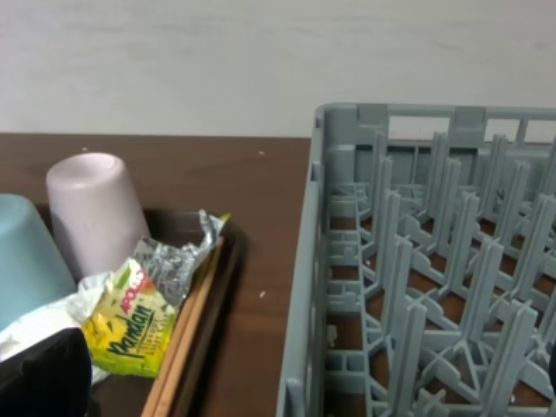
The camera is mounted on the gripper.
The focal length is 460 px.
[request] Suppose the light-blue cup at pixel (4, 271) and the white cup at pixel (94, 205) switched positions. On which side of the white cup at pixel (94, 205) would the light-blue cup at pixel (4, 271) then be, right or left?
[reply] right
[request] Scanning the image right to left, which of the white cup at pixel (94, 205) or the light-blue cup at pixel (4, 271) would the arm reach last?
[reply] the light-blue cup
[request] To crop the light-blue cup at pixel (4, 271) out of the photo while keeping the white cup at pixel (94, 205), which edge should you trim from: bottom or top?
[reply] bottom
